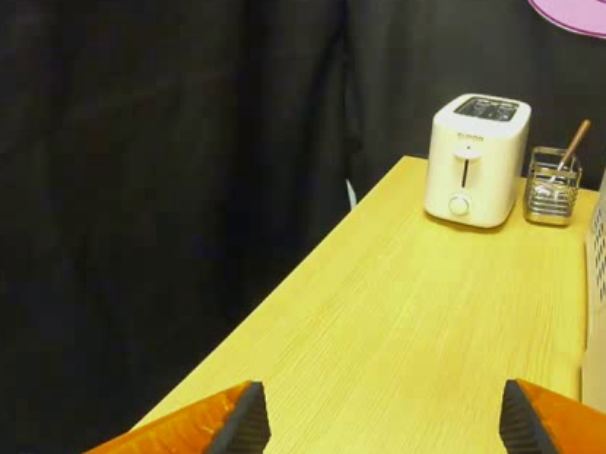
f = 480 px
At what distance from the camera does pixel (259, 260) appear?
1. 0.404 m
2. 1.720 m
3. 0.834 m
3
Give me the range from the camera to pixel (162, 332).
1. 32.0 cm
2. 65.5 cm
2
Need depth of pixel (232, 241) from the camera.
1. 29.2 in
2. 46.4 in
1
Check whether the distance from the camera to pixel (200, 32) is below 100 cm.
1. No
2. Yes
2
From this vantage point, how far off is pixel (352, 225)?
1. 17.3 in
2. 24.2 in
2
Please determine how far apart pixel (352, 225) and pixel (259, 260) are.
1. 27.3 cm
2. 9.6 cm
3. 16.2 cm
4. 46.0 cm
1
